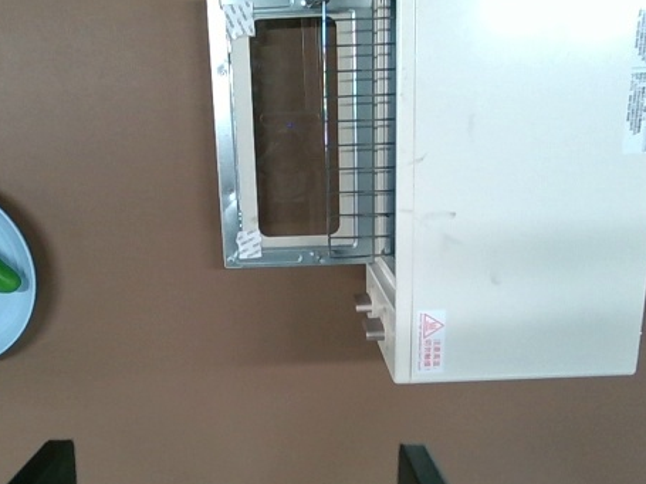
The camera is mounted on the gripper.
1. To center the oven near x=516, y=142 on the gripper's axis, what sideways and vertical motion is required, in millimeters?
Right: 182 millimeters and up: 105 millimeters
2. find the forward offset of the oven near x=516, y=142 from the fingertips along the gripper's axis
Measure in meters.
0.266 meters
